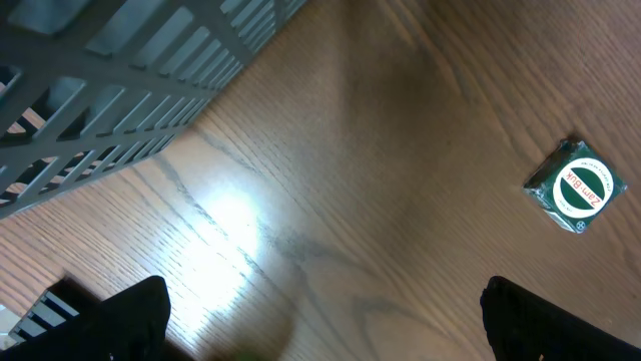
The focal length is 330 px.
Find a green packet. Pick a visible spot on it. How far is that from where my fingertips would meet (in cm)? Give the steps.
Where the fingertips would meet: pixel (319, 296), depth ≈ 9.5 cm
Green packet: pixel (573, 186), depth ≈ 30.1 cm
Ahead = object depth - fingertip depth = 30.1 - 9.5 = 20.6 cm
Right of the fingertips ≈ 23.5 cm
Down from the fingertips ≈ -2.9 cm
Distance = √(ahead² + right² + down²) = √(20.6² + 23.5² + (-2.9)²) = 31.4 cm
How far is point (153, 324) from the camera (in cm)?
8.8
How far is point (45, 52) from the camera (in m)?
0.080
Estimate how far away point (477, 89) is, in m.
0.303
